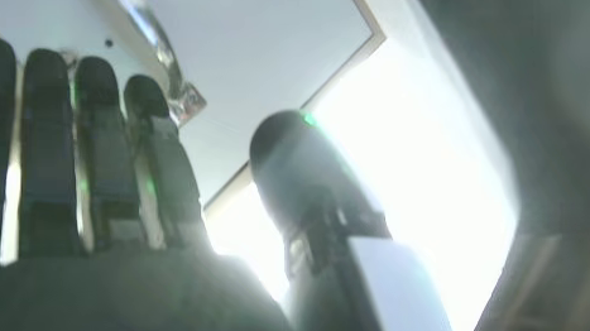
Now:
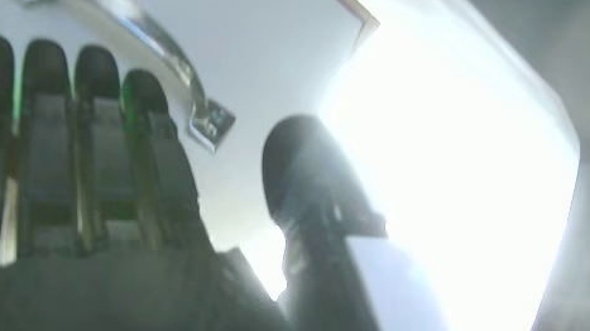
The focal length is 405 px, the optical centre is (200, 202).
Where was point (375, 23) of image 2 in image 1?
[383, 37]
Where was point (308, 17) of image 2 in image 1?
[327, 13]
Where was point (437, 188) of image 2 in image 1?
[393, 216]
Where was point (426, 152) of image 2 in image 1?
[390, 180]
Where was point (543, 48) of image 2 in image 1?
[505, 119]
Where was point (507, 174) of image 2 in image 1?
[454, 220]
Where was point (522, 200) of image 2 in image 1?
[462, 246]
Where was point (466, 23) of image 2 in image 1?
[447, 76]
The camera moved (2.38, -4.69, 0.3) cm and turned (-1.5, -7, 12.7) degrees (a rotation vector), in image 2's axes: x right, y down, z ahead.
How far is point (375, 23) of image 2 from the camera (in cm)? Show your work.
Same point in image 1: (383, 37)
Lens distortion: small
Corrected for the turn = (383, 37) rotated by (1.5, 7, -12.7) degrees = (402, -31)
Parallax in y = -31 - 23 = -54 px
Pixels from centre = -31 - 202 = -233 px
Depth = (focal length × move down - pixels from centre × move ahead) / parallax = (405 × (-4.69) - (-233) × 0.3) / (-54) = (-1899.45 - (-69.9)) / (-54) = -1829.55 / (-54) = 33.9 cm
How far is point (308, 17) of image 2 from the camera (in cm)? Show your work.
Same point in image 1: (327, 13)
Lens distortion: small
Corrected for the turn = (327, 13) rotated by (1.5, 7, -12.7) degrees = (336, -39)
Parallax in y = -39 - 17 = -56 px
Pixels from centre = -39 - 202 = -241 px
Depth = (focal length × move down - pixels from centre × move ahead) / parallax = (405 × (-4.69) - (-241) × 0.3) / (-56) = (-1899.45 - (-72.3)) / (-56) = -1827.15 / (-56) = 32.6 cm
